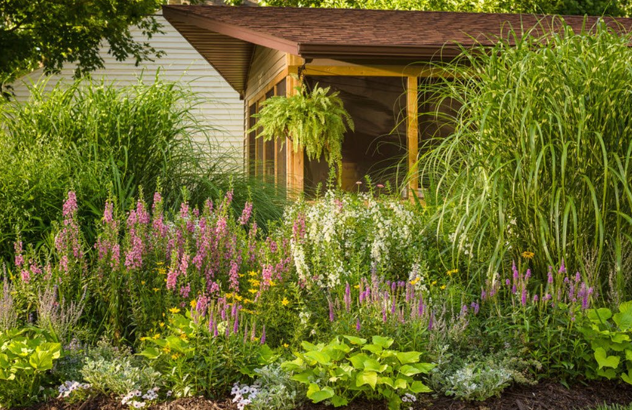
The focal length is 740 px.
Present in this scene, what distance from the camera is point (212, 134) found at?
1765 centimetres

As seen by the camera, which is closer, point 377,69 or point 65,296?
point 65,296

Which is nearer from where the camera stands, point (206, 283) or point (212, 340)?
point (212, 340)

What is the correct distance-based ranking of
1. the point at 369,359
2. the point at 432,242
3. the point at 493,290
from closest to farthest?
the point at 369,359
the point at 493,290
the point at 432,242

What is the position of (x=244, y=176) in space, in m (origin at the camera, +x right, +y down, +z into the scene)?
(-0.78, -0.32, 8.10)

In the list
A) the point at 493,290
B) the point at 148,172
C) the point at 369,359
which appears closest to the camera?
the point at 369,359

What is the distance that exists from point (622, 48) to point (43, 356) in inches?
154

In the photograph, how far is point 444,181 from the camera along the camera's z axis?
6.36m

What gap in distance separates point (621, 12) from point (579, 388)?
2249 centimetres

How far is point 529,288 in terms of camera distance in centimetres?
479

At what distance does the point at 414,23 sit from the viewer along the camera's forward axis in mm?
12001

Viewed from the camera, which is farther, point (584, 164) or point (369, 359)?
point (584, 164)

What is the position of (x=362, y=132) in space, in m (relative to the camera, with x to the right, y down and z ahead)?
(0.68, -1.06, 10.91)

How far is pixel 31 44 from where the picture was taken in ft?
45.7

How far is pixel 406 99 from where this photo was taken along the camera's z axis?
1104 cm

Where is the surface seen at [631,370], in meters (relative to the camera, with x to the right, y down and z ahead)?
(1.70, 0.89, 4.04)

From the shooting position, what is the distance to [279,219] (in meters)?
7.24

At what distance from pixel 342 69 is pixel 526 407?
749 cm

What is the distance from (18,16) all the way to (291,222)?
447 inches

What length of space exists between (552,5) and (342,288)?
60.0 feet

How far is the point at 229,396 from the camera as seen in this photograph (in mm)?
3785

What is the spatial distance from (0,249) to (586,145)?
4.57 metres

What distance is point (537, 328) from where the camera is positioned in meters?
4.21
